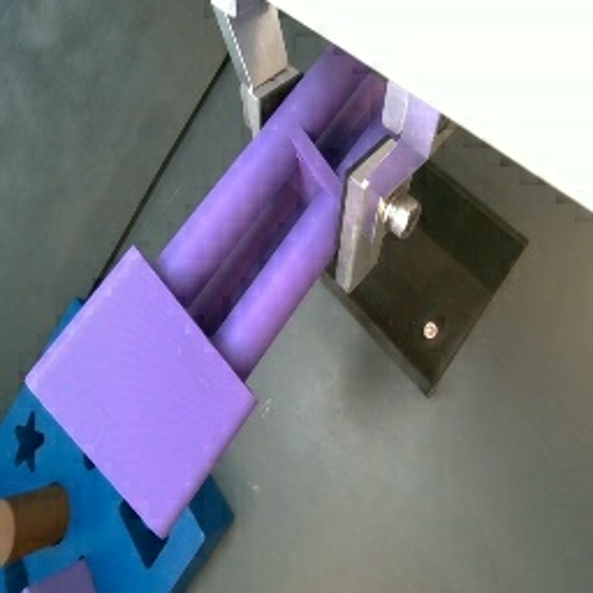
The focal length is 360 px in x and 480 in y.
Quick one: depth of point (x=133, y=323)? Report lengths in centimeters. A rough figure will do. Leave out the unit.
11

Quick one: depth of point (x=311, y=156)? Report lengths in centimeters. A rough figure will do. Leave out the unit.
14

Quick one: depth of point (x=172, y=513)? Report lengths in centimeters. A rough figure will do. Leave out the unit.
11

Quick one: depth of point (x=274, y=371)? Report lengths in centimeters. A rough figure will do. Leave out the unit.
34

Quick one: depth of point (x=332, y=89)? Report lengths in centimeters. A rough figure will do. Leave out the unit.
14

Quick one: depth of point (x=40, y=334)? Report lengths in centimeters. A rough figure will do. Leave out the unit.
42

